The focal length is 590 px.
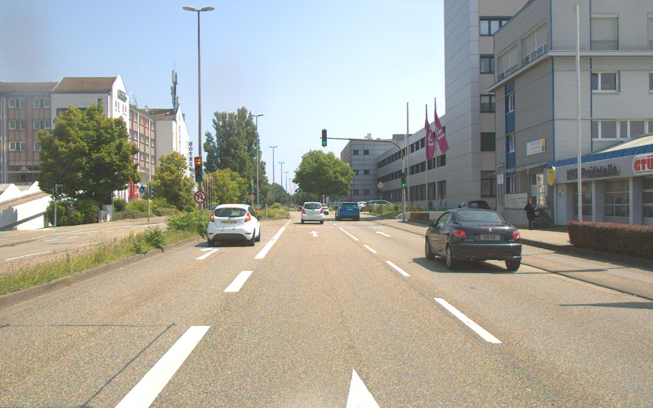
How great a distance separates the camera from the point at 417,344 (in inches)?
251

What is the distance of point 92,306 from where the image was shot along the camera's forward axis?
8.81 m

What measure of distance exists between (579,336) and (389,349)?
234cm

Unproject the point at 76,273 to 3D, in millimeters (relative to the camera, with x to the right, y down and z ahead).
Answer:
(-4849, 1290, 11498)

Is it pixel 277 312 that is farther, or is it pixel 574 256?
pixel 574 256

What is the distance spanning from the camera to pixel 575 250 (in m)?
17.1

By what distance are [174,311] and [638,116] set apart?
3573 centimetres

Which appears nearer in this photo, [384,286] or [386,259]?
[384,286]

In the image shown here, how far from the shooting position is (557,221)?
35750 millimetres

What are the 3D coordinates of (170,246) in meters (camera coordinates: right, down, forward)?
(-5.05, 1.31, 19.22)

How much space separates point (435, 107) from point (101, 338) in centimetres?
4921

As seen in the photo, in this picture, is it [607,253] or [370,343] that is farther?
[607,253]

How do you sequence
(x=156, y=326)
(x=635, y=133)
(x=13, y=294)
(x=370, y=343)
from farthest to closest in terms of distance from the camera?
1. (x=635, y=133)
2. (x=13, y=294)
3. (x=156, y=326)
4. (x=370, y=343)

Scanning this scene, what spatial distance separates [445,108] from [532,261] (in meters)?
48.1

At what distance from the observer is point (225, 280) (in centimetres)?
1157

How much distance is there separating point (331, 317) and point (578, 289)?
5134 millimetres

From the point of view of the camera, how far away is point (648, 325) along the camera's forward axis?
7.51m

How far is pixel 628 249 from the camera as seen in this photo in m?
14.7

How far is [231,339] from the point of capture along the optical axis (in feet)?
21.9

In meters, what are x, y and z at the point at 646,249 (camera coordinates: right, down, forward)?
(7.53, 1.03, 13.94)

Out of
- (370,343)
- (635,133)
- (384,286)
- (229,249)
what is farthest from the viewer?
(635,133)

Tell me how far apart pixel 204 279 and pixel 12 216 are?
51.5 meters

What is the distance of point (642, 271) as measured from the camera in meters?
12.5
